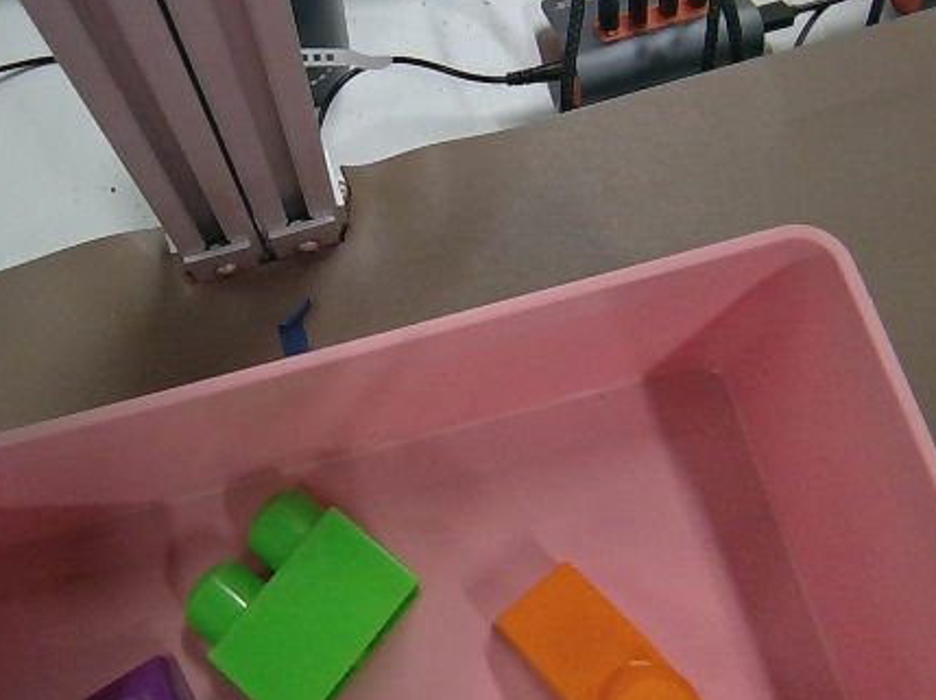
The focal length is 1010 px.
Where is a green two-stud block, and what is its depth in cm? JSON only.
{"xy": [302, 611], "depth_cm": 33.6}
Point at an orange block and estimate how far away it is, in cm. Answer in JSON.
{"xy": [605, 677], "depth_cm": 30.7}
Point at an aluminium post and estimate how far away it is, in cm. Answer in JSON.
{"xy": [214, 83], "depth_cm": 28.7}
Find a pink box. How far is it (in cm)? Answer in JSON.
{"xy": [280, 382], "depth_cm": 29.2}
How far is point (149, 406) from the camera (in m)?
0.287
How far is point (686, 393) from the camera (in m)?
0.370
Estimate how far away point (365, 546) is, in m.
0.340
